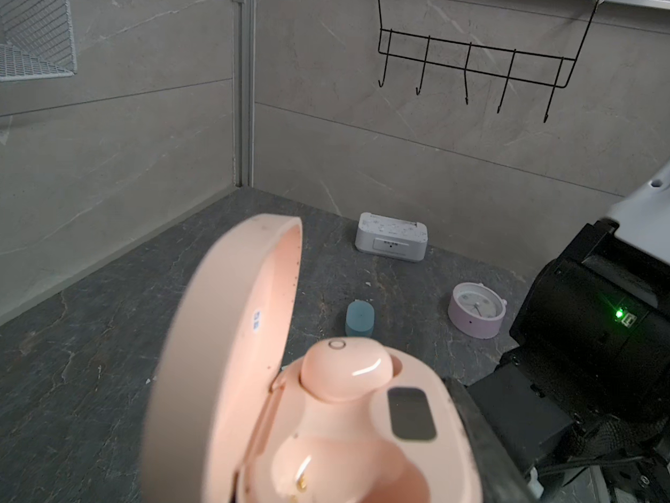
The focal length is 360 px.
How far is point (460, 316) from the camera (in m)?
0.554
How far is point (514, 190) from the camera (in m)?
0.734
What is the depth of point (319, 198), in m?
0.890
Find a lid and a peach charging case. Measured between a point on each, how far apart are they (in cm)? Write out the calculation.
Lid: at (219, 363), depth ≈ 5.6 cm
Peach charging case: at (344, 466), depth ≈ 6.4 cm
Gap across the image ≈ 2.8 cm
Depth gap = 6.4 - 5.6 = 0.8 cm
Distance = √(gap across the image² + depth gap²) = √(2.8² + 0.8²) = 2.9 cm
